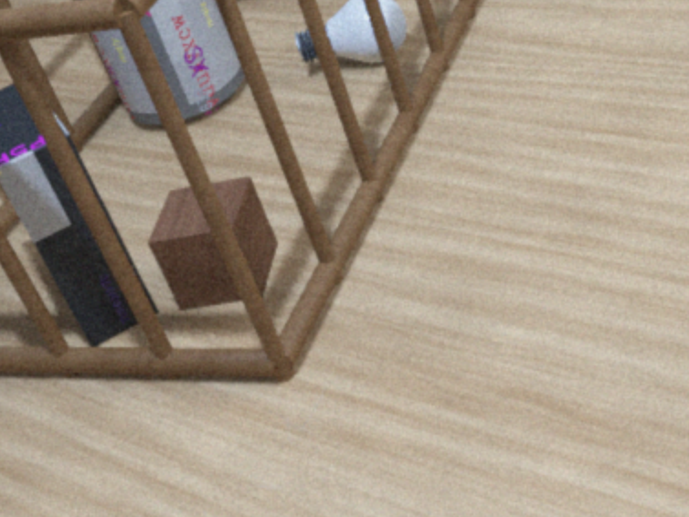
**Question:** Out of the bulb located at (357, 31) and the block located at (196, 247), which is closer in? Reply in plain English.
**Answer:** In the depth comparison of the bulb located at (357, 31) and the block located at (196, 247), the closer one is the block.

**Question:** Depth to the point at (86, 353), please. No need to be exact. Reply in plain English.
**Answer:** The z-distance from the camera to the point at (86, 353) is 46 cm.

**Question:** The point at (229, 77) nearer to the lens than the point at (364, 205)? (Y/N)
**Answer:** N

